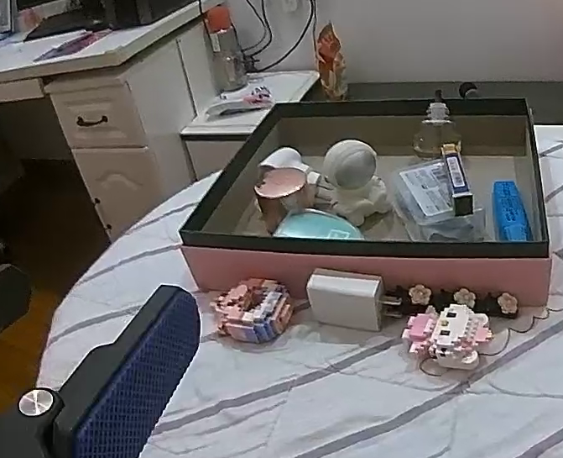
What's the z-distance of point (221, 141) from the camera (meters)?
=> 1.37 meters
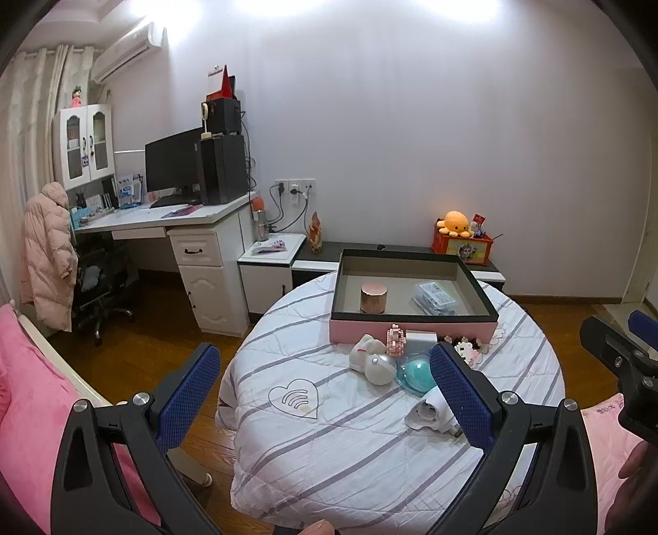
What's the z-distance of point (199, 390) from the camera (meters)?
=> 0.08 meters
